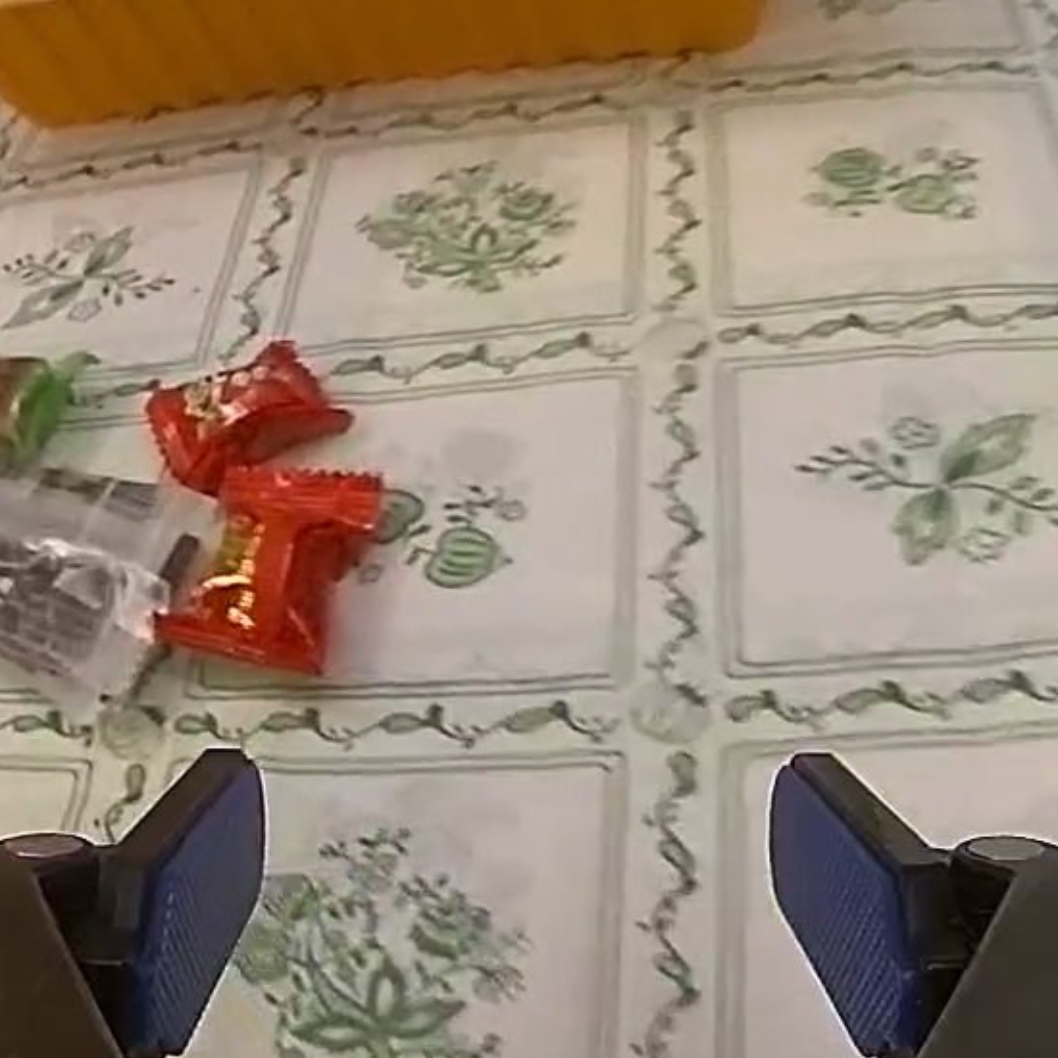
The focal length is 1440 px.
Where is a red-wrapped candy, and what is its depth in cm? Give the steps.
Position in the image: (266, 404)
Opposite edges: (161, 453), (313, 375)
Apparent size = √((313 − 161)² + (453 − 375)²) = 171 px
Physical size ≈ 3.6 cm
Depth = focal length × physical size ÷ apparent size = 1440 × 3.6 ÷ 171 = 30.3 cm
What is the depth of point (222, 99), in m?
0.394
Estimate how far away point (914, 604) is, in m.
0.248
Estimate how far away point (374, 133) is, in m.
0.372
